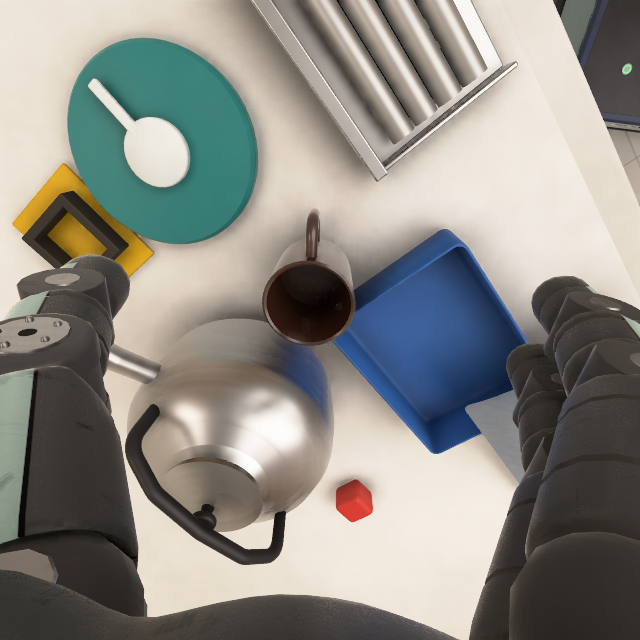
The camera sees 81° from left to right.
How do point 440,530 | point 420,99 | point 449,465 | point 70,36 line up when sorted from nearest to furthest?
1. point 420,99
2. point 70,36
3. point 449,465
4. point 440,530

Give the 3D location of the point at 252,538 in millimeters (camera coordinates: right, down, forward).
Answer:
(-117, 378, 649)

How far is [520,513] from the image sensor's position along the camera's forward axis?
0.285 ft

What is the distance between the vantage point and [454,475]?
559 millimetres

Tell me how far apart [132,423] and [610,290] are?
51.8cm

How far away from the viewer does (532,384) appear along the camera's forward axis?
13.3 cm

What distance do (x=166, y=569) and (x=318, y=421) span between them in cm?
58.2

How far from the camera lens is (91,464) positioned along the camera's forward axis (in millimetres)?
63

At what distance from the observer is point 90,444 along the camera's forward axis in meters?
0.067

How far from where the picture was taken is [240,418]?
325 millimetres

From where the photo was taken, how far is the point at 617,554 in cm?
4.2

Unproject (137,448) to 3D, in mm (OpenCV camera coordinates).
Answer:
(-143, 101, 294)

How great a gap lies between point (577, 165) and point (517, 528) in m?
0.397

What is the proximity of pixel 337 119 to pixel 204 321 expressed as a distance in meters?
0.272

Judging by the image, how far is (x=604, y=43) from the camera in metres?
0.811

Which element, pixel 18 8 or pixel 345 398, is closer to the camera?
pixel 18 8

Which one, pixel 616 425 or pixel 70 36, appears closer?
pixel 616 425

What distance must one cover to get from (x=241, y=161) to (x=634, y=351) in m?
0.344

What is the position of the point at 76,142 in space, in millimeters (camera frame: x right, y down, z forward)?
(-230, -168, 354)

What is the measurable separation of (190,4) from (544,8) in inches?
11.63

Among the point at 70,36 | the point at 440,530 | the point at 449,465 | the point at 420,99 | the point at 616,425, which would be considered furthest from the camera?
the point at 440,530

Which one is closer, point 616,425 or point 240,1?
point 616,425

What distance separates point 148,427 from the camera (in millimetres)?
314
